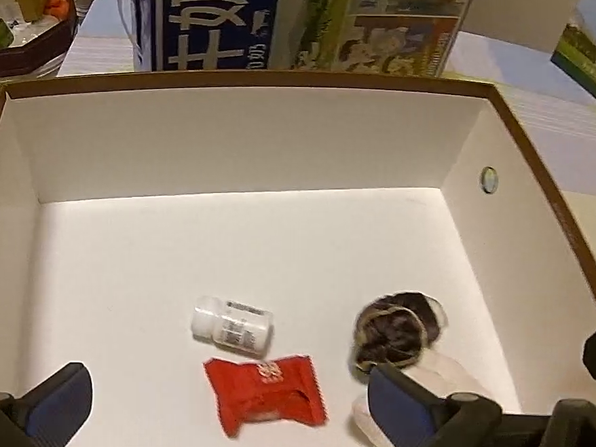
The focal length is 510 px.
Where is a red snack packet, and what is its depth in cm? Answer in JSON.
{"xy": [267, 395], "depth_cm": 28.6}
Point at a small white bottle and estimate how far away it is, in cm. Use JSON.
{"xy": [231, 327], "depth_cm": 30.7}
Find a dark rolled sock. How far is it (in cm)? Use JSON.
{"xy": [396, 337], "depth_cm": 28.9}
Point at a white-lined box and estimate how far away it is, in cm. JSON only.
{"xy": [9, 198], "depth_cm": 30.1}
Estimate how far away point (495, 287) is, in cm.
34.4
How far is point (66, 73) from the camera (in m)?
0.482
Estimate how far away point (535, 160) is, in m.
0.288
